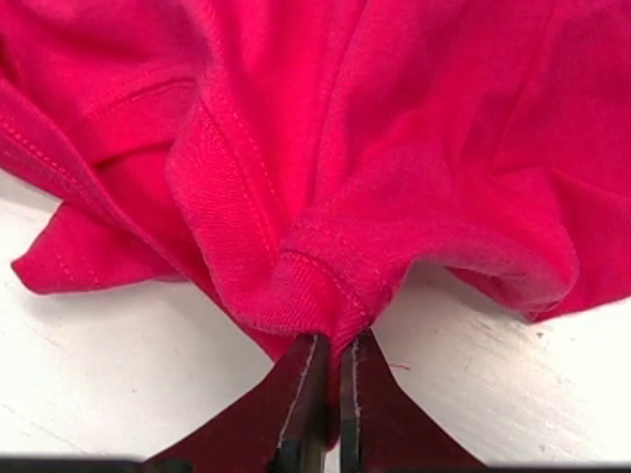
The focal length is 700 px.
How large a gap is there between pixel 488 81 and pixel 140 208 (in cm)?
11.9

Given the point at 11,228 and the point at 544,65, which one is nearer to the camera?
the point at 544,65

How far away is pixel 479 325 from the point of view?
0.22 meters

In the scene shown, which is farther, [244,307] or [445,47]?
[445,47]

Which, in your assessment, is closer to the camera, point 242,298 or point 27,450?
point 242,298

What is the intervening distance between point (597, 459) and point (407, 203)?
0.10 m

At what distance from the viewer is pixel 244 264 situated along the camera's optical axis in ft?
0.61

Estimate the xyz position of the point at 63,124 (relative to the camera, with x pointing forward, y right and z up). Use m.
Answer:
(0.244, -0.084, 0.038)

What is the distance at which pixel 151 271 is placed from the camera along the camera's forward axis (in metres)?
0.23

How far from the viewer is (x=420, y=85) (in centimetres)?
20.6

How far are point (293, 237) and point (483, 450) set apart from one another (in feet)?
0.32

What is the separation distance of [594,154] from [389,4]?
0.253 ft

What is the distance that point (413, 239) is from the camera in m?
0.17

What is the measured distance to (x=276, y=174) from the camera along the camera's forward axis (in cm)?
20.3

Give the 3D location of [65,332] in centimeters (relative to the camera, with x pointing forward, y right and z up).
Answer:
(25.0, -8.7, -3.4)

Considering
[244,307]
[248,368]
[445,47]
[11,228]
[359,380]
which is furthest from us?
[11,228]

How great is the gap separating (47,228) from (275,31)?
3.94 inches

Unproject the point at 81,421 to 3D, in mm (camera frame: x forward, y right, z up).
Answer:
(243, -80, -64)

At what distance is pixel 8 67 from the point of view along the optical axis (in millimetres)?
249

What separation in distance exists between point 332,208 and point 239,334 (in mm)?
73

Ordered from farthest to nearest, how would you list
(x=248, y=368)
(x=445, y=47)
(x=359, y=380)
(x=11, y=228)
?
(x=11, y=228)
(x=248, y=368)
(x=445, y=47)
(x=359, y=380)

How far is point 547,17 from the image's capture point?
210 mm

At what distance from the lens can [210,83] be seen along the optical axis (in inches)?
8.10
